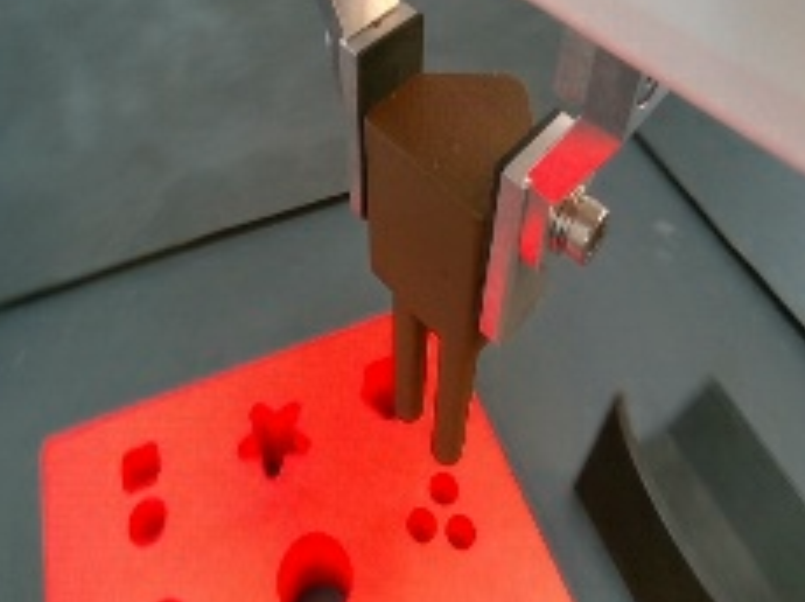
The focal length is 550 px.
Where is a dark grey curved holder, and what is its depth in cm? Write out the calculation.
Pixel: (719, 554)
Edges: (626, 581), (784, 477)
Apparent span = √((784 − 626)² + (581 − 477)²) = 189 px
Physical span ≈ 10.9 cm
Depth = focal length × physical span / apparent span = 550 × 10.9 / 189 = 31.7 cm
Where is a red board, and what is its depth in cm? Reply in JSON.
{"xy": [229, 519], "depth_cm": 27.5}
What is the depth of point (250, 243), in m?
0.44
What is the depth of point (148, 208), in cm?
41.2
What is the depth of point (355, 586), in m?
0.26
